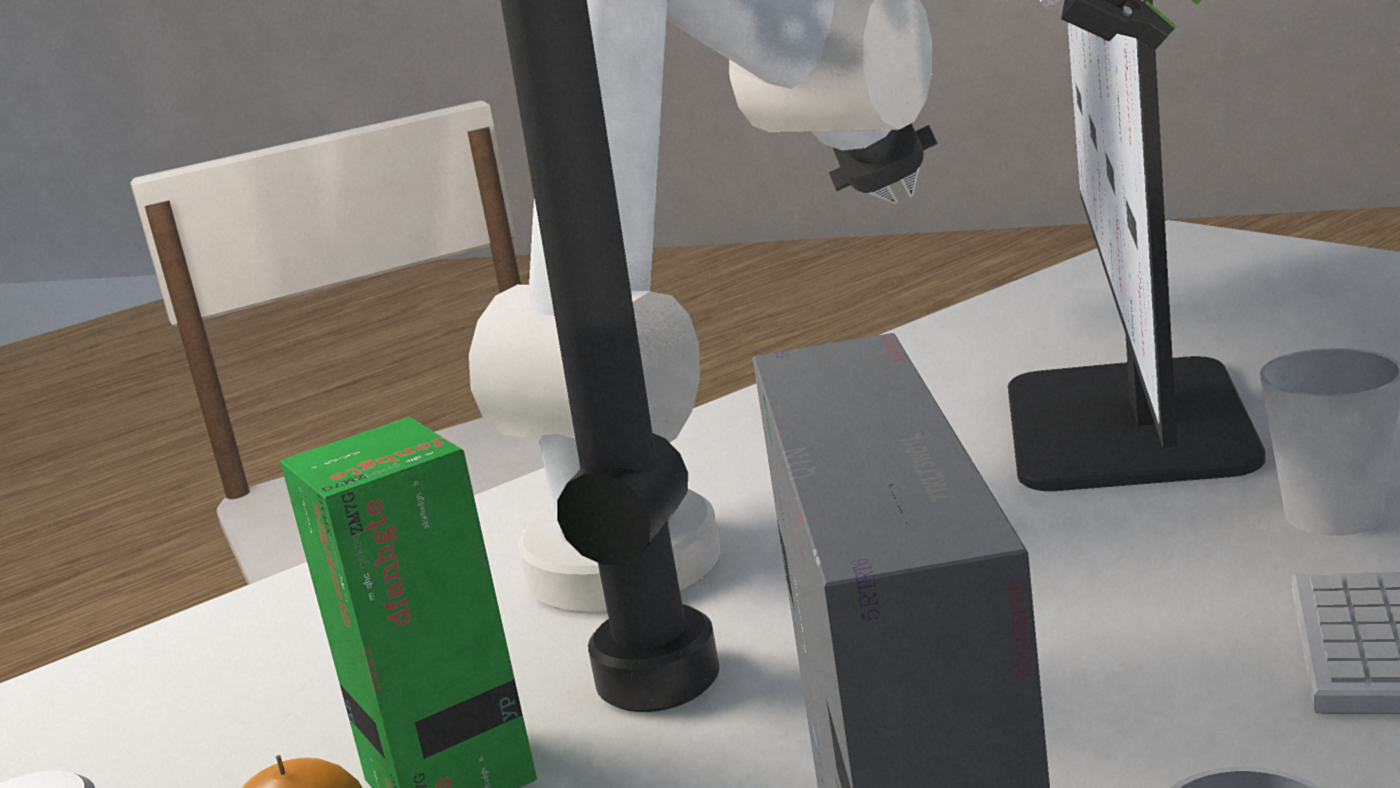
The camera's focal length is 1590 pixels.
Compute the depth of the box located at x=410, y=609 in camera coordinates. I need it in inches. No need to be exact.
32 in.
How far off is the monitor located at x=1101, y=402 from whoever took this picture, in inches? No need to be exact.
48 in.
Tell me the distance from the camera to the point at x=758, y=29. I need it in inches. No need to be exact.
43 in.
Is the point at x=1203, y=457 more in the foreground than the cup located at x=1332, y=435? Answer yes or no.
No.
